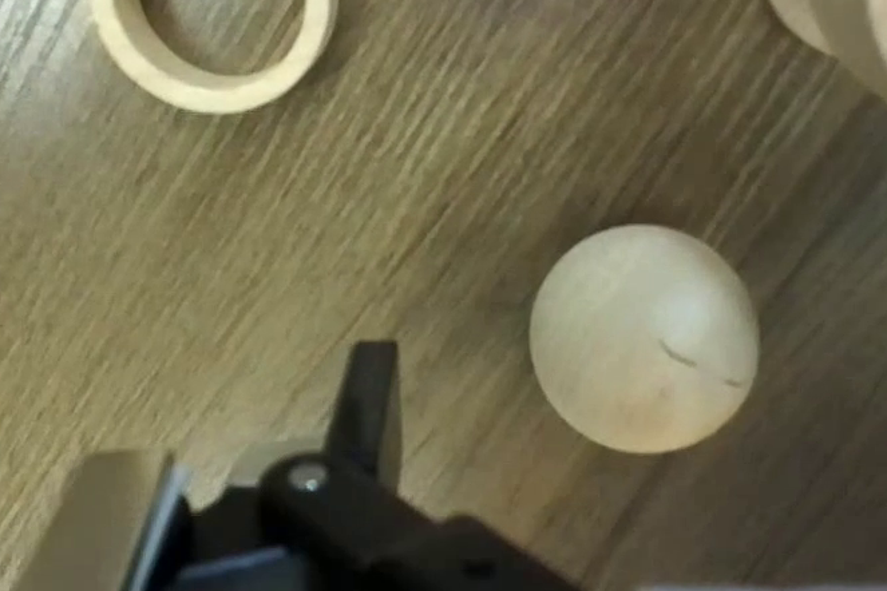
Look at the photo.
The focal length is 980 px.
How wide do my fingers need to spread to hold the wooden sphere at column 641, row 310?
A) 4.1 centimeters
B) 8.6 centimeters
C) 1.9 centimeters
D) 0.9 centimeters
A) 4.1 centimeters
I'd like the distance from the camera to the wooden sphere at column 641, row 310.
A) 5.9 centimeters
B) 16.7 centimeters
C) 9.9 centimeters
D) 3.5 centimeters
B) 16.7 centimeters
